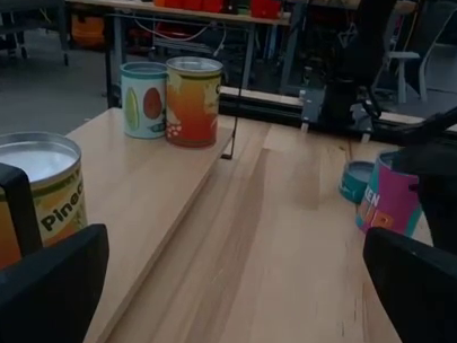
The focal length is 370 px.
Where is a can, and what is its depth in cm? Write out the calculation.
Location: (193, 72)
Edge pixels: (193, 147), (194, 58)
Apparent span = √((194 - 193)² + (147 - 58)²) = 89 px
True span ≈ 10.7 cm
Distance from the camera = focal length × true span / apparent span = 370 × 10.7 / 89 = 44.5 cm
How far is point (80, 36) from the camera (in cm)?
427.9
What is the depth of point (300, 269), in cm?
35.5
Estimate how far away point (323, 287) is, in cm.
33.6
